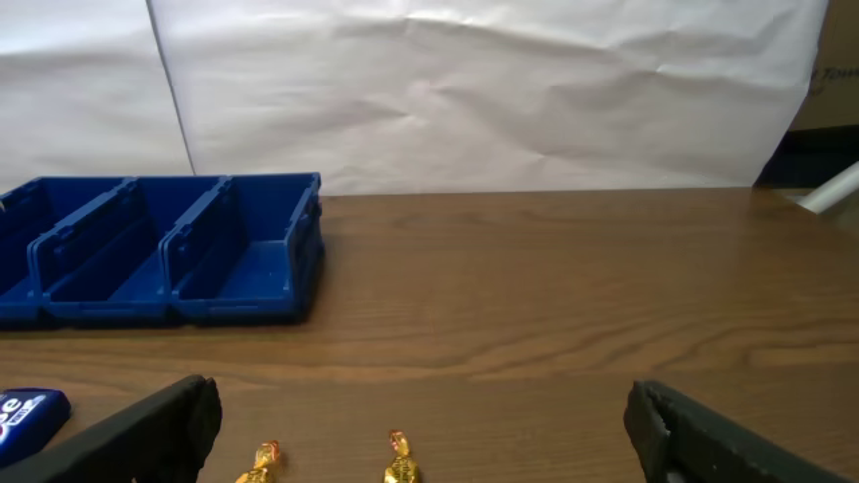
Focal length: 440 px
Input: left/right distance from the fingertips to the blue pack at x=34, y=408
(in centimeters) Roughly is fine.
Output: Just about 25 centimeters left.
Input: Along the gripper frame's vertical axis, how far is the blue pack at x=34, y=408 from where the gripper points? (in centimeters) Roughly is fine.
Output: The gripper should go 15 centimeters down.
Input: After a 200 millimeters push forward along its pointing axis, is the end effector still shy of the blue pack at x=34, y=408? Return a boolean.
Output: False
